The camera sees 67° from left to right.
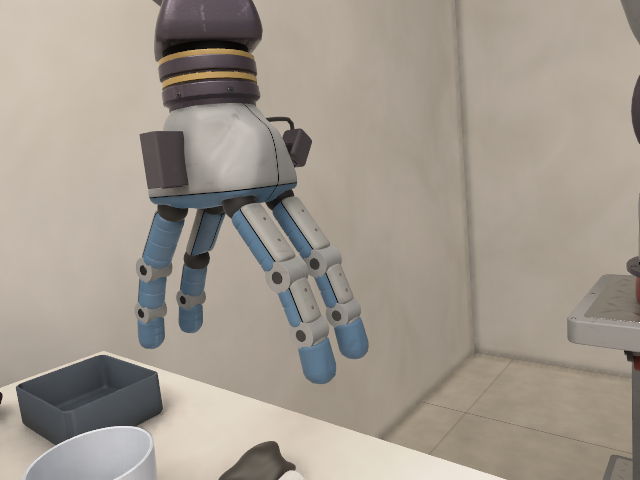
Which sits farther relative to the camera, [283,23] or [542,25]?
[542,25]

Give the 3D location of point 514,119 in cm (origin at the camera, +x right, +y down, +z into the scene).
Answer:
(88.2, -54.7, 219.1)

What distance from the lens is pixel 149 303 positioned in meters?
0.338

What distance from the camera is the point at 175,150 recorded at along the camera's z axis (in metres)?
0.272

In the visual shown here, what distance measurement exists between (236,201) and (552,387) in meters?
2.167

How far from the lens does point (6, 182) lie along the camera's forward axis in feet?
2.749

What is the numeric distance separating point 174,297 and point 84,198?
295 mm

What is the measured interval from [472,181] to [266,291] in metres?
1.429

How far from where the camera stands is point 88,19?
3.096 ft

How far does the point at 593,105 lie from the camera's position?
1.990 metres

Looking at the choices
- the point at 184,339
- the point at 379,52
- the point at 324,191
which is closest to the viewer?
the point at 184,339

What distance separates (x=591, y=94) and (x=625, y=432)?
4.290 feet

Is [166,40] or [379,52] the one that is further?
[379,52]

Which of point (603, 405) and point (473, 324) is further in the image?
point (473, 324)

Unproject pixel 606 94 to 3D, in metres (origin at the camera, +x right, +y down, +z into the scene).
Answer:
(1.160, -0.589, 1.955)

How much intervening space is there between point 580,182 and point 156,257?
7.047 ft

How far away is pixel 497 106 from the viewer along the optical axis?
222.8 centimetres

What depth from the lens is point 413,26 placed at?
1.958 m

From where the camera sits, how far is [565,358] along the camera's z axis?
2230 millimetres

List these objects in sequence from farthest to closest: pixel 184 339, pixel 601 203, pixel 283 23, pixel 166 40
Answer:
pixel 601 203 → pixel 283 23 → pixel 184 339 → pixel 166 40

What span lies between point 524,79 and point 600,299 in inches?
73.65

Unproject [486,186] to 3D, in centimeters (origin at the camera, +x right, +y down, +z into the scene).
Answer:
(80.1, -25.7, 232.3)

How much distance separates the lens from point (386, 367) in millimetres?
1829
